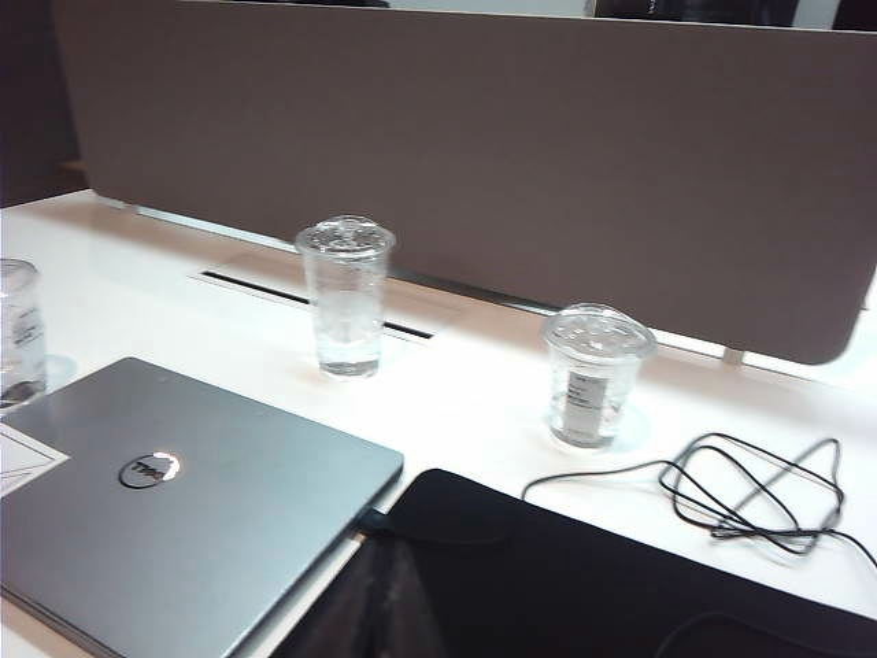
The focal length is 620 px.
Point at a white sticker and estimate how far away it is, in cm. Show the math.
Position in the image: (585, 391)
Opposite edges: (566, 405), (600, 410)
Apparent span = √((600 - 566)² + (410 - 405)²) = 34 px
Physical span ≈ 2.8 cm
Distance from the camera = focal length · physical span / apparent span = 620 · 2.8 / 34 = 51.1 cm
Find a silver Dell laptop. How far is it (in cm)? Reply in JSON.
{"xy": [196, 496], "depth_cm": 45.2}
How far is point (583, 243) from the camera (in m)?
0.729
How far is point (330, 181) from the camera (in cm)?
86.8
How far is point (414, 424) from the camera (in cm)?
57.8
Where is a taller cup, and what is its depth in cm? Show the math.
Position in the image: (346, 250)
Opposite edges: (340, 215), (371, 374)
Apparent span = √((371 - 340)² + (374 - 215)²) = 162 px
Physical span ≈ 16.5 cm
Distance from the camera = focal length · physical span / apparent span = 620 · 16.5 / 162 = 63.1 cm
